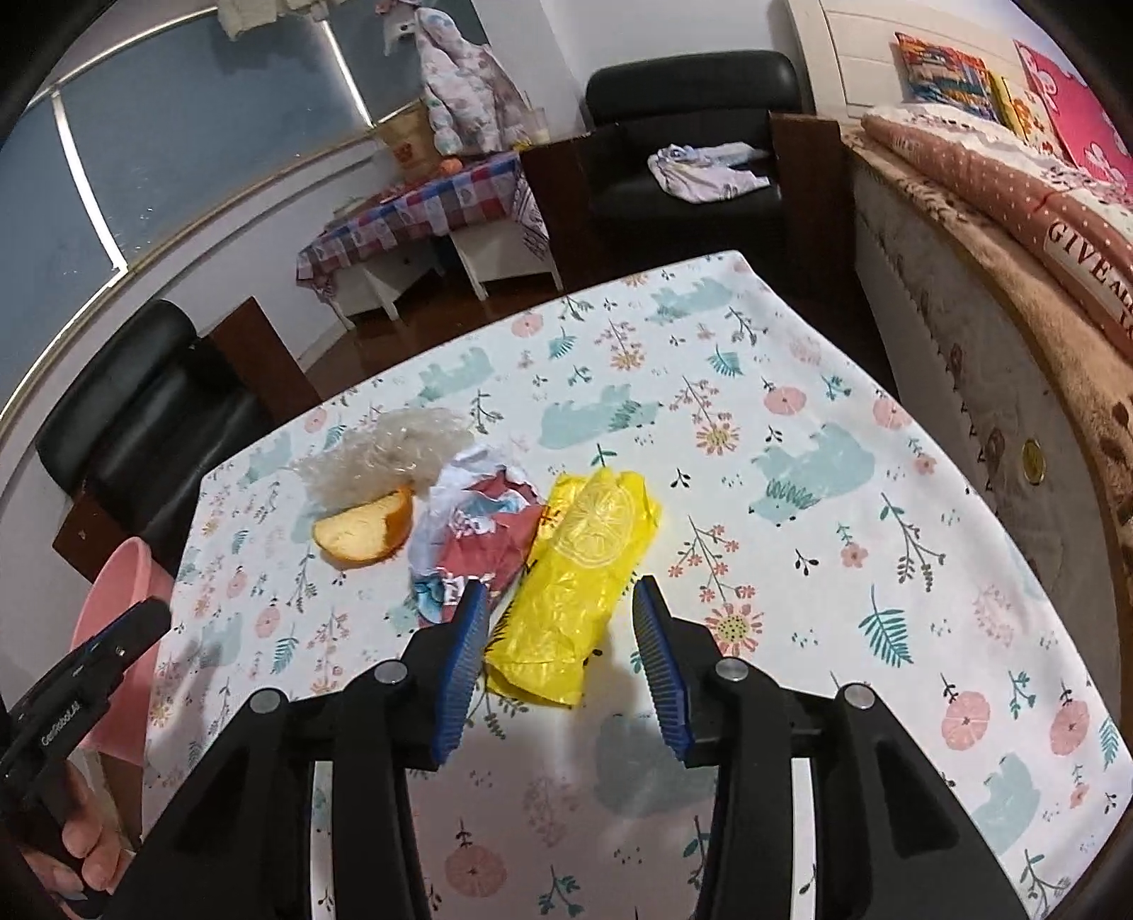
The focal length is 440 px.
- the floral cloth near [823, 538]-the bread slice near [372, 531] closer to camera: floral cloth
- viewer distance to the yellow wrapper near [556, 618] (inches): 5
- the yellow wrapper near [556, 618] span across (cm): 3
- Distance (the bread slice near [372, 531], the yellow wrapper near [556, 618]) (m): 0.12
